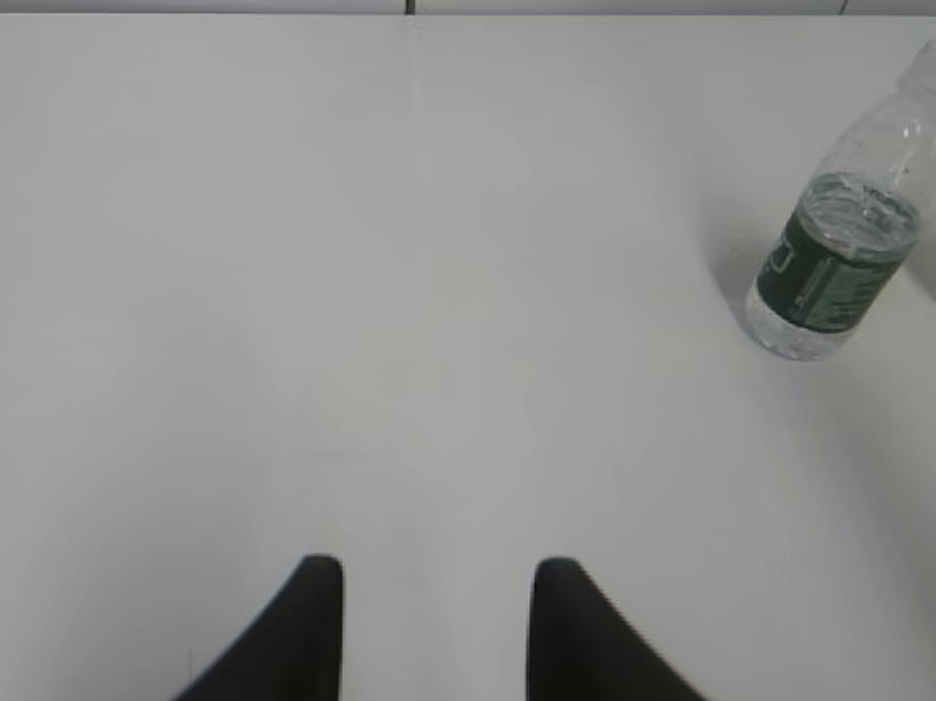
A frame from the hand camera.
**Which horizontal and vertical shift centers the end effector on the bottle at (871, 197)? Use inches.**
Shift 7.9 inches right and 0.4 inches up.

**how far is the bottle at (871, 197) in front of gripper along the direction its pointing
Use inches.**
The bottle at (871, 197): 11.5 inches.

